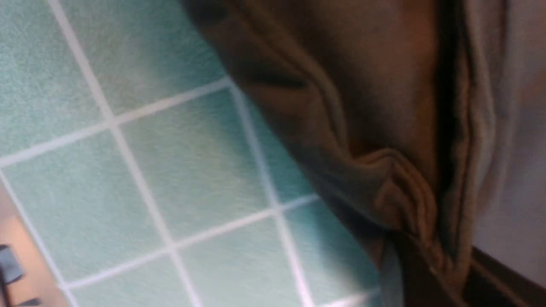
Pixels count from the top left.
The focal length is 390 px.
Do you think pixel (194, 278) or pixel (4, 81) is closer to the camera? pixel (4, 81)
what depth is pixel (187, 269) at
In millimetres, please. 146
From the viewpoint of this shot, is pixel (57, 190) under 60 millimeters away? No
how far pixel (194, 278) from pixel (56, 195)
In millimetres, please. 57
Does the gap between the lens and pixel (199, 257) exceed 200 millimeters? No
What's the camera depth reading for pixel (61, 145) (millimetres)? 130
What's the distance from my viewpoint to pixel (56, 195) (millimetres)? 134
